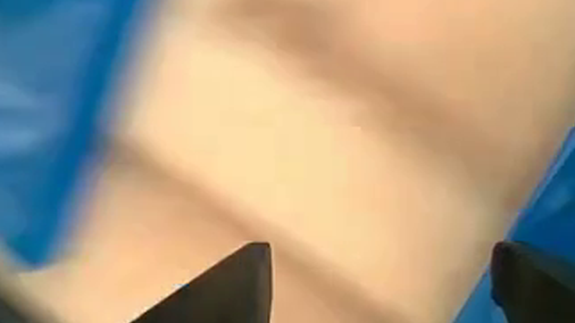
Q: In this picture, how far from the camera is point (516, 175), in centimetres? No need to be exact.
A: Roughly 10 cm
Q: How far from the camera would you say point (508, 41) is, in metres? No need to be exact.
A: Roughly 0.09 m
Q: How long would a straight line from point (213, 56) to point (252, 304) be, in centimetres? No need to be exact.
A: Roughly 6 cm
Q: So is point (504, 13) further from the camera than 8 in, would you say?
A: No
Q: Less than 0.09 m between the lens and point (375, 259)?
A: No
